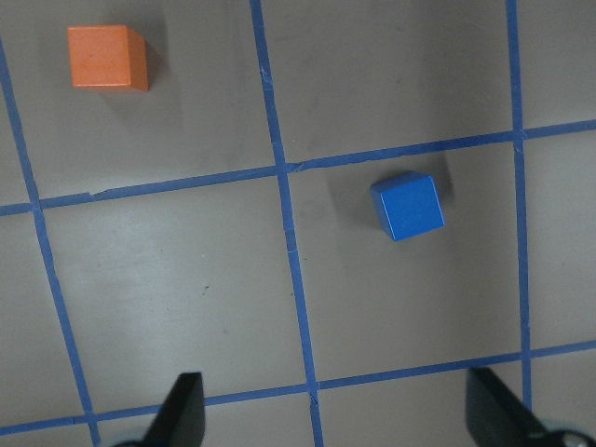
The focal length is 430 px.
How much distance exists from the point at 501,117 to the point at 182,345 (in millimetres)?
402

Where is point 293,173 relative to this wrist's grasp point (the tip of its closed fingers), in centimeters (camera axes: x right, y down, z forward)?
(-2.1, -10.7, 26.9)

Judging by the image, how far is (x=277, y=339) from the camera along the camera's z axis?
1.515 ft

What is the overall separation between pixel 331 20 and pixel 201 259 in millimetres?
266

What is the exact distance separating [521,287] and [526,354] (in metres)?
0.079

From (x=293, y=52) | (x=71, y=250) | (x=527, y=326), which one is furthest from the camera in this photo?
(x=527, y=326)

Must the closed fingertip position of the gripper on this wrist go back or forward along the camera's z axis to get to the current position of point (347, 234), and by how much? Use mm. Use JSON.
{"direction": "forward", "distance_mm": 283}

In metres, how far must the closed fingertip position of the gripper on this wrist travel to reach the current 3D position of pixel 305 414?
0.357

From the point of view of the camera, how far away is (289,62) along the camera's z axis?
1.343ft

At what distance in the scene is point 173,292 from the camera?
448mm

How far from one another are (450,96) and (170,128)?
0.274 meters

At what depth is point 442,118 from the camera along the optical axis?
0.424 meters

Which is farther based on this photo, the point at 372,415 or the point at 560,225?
the point at 372,415

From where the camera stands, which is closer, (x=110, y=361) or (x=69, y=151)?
(x=69, y=151)

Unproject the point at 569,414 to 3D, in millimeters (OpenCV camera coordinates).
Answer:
(306, 224, 492)

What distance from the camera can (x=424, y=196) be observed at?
1.269ft

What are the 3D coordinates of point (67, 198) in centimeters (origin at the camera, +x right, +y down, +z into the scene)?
(-23.4, -2.2, 42.6)

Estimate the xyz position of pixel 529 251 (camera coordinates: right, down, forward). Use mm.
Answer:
(238, 33, 453)

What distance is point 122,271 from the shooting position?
0.442 metres

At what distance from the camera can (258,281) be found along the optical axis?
449 mm

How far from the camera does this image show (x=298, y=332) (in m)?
0.461

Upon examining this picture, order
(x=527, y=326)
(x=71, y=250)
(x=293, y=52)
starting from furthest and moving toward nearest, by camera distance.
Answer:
(x=527, y=326)
(x=71, y=250)
(x=293, y=52)

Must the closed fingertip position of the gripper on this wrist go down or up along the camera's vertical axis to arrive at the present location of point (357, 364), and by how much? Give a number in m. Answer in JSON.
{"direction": "down", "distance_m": 0.097}

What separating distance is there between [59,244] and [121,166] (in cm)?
10.4

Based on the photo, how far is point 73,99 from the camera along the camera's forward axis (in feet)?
1.341

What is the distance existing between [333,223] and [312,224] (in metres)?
0.022

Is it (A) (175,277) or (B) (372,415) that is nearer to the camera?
(A) (175,277)
